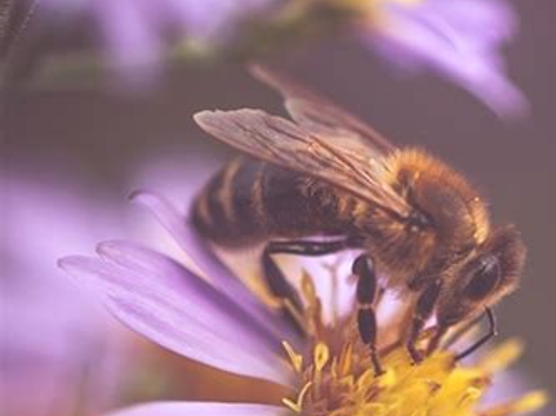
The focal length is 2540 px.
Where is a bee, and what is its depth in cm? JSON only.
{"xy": [358, 213], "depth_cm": 9.3}
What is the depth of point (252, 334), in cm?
9.3
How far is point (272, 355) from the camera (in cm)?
9.4
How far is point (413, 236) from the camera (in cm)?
9.3
